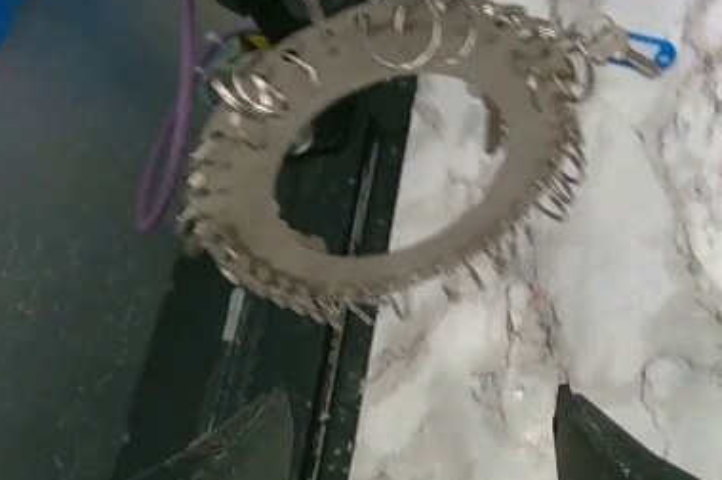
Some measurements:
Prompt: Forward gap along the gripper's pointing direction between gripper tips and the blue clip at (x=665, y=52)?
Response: about 12.3 inches

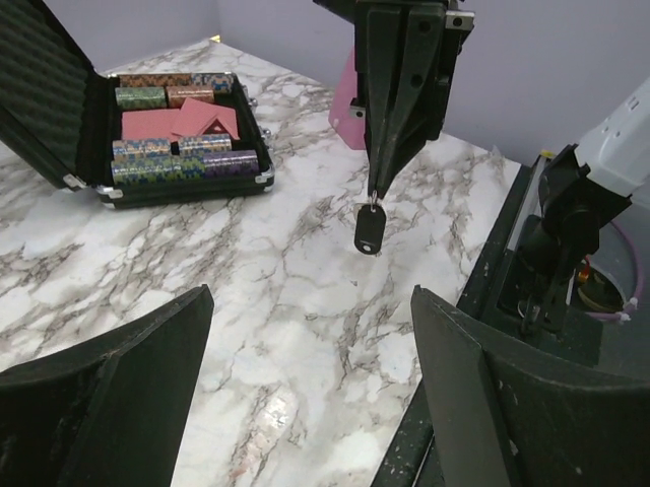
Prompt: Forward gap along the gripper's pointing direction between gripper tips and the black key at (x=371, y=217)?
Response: about 4.8 inches

